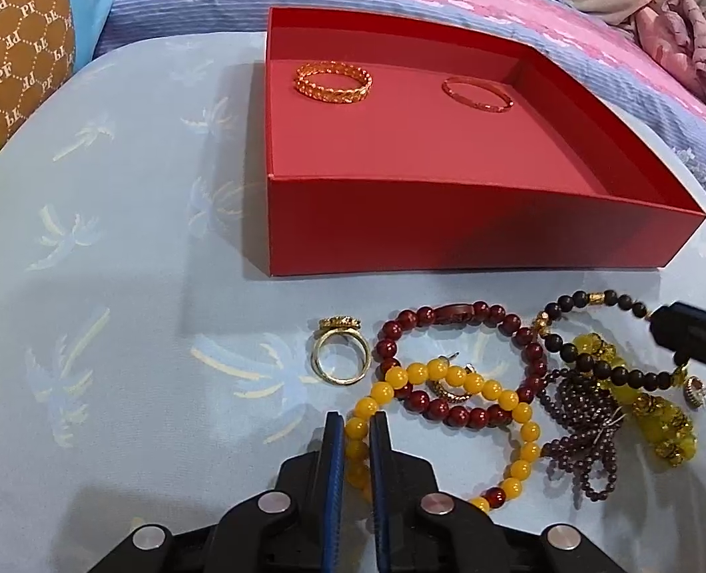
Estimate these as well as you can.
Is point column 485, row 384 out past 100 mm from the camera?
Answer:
yes
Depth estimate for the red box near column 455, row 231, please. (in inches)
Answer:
6.1
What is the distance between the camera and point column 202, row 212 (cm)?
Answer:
18.1
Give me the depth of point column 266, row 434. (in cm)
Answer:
12.5
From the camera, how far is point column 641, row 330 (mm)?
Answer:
178
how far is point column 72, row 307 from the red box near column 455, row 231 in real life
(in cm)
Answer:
15.9
